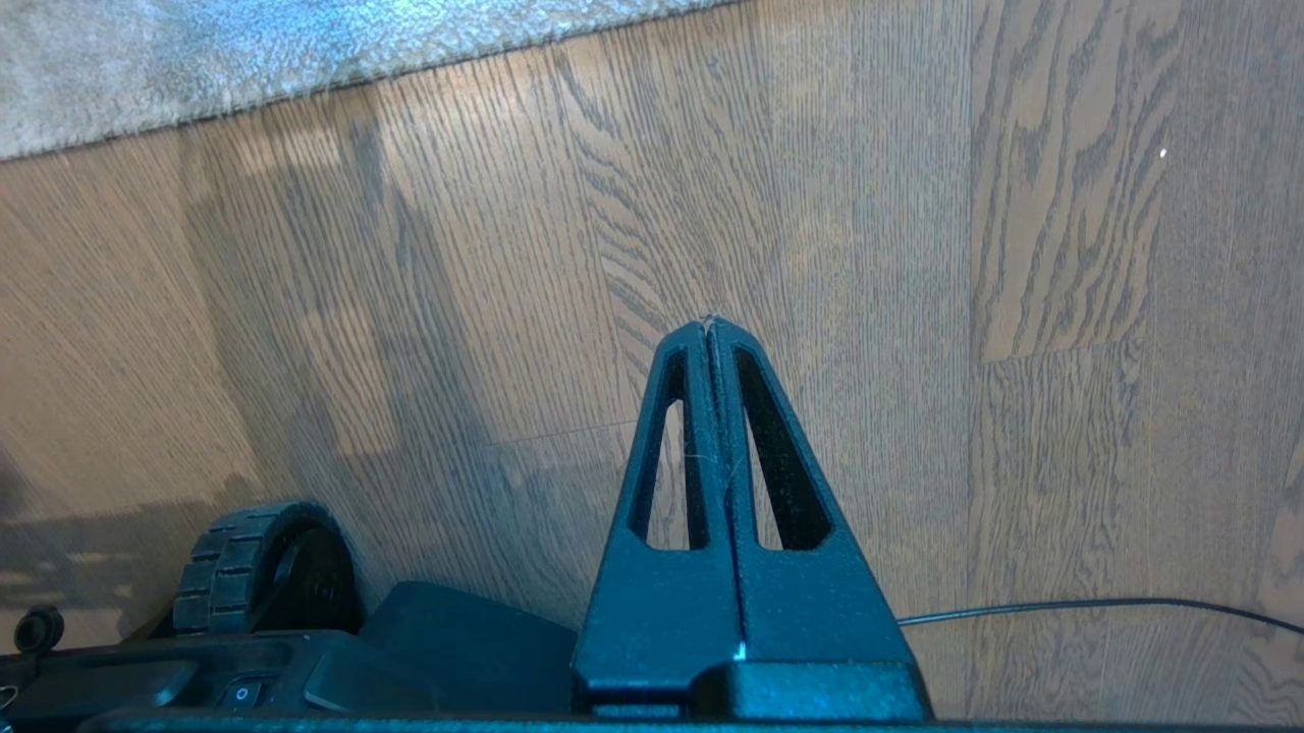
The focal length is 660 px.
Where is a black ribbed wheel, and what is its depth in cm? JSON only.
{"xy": [269, 571], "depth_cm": 46.2}
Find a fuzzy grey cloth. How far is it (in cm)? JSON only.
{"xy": [119, 67], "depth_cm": 39.8}
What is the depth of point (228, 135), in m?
0.428
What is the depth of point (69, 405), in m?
0.514
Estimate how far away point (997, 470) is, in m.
0.516
